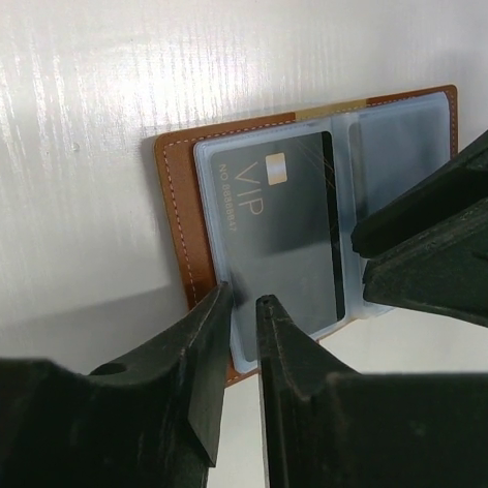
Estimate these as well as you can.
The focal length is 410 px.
left or right for the wallet at (268,193)
A) left
B) right

B

What depth does the camera see the wallet at (268,193) at?
A) 746 mm
B) 340 mm
C) 155 mm
D) 1637 mm

C

